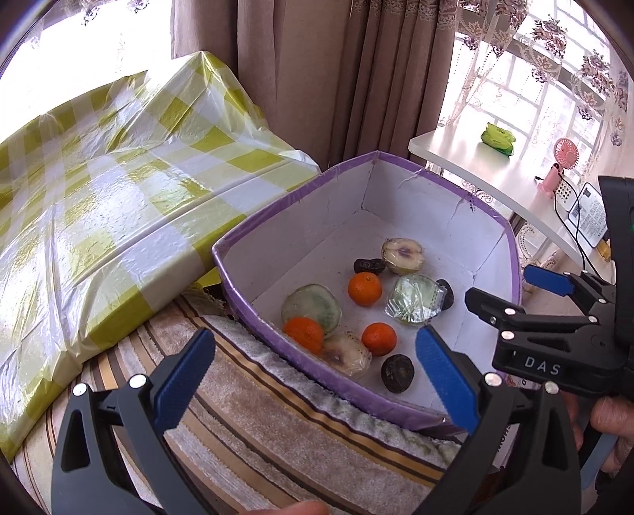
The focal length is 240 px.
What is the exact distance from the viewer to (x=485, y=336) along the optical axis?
0.676ft

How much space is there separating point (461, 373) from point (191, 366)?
0.330 feet

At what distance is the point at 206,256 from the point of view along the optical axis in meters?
0.19

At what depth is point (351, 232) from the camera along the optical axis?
38.3cm

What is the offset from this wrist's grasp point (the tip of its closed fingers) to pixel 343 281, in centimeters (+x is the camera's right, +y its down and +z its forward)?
(3.6, -0.9, 18.7)

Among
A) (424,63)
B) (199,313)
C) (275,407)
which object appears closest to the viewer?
(275,407)

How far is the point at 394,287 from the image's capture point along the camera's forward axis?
288 mm

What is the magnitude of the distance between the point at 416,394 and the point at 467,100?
3.155ft

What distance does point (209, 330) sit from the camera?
101 mm

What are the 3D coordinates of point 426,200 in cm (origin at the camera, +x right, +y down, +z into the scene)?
(17.7, -9.7, 35.5)

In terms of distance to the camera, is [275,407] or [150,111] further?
[150,111]

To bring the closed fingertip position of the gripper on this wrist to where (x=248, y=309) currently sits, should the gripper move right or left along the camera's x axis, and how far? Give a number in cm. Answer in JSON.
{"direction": "left", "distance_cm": 4.4}

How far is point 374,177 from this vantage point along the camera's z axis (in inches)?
14.84

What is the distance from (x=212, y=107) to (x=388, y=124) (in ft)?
1.89

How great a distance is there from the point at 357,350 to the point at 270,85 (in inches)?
19.28

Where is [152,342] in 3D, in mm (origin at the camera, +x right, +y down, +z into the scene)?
(-115, 57, 137)

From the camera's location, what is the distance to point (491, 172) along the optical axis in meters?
0.39

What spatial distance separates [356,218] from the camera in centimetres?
41.0

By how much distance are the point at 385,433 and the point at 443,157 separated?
0.43 m

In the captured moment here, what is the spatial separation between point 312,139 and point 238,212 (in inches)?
27.20

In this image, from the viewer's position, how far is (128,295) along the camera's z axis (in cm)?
14.0

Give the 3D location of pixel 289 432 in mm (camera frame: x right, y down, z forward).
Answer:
(-14, 89, 104)

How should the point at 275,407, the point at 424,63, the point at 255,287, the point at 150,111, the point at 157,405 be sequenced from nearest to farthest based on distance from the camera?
the point at 157,405
the point at 275,407
the point at 255,287
the point at 150,111
the point at 424,63

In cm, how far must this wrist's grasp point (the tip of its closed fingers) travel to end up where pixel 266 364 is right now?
4.8

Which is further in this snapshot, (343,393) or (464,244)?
(464,244)

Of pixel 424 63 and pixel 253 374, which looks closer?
pixel 253 374

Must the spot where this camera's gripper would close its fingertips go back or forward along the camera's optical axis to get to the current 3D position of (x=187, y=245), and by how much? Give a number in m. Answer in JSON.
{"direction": "forward", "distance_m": 0.049}
